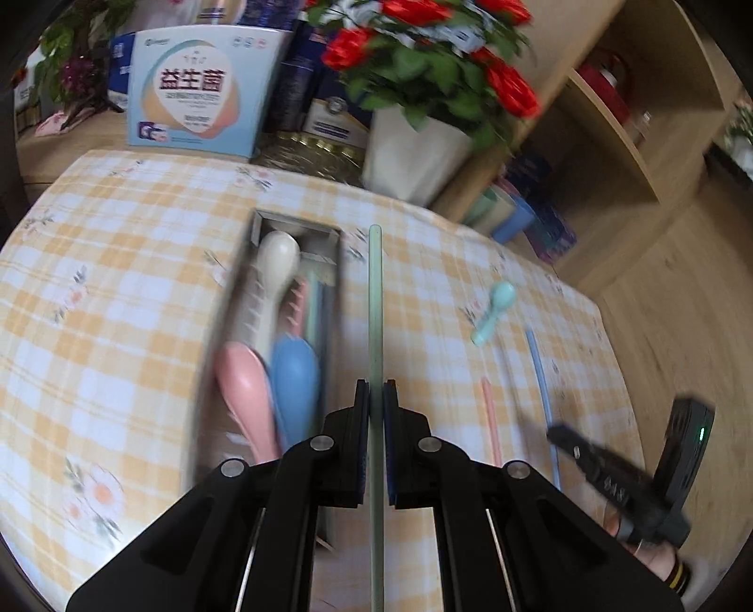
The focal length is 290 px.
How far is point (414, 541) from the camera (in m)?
0.18
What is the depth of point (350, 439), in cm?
7.9
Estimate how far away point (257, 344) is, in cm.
21.1
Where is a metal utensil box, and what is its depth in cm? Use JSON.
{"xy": [335, 264], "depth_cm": 26.0}
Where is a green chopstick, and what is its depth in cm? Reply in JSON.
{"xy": [375, 301], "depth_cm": 15.2}
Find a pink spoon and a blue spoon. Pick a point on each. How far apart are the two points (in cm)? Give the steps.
Pink spoon: pixel (243, 391), depth: about 18.9 cm
Blue spoon: pixel (297, 377), depth: about 20.4 cm
Gap across the image: about 3.9 cm
Depth gap = 20.4 - 18.9 = 1.5 cm
Total distance = sqrt(gap across the image^2 + depth gap^2) = sqrt(3.9^2 + 1.5^2) = 4.2 cm
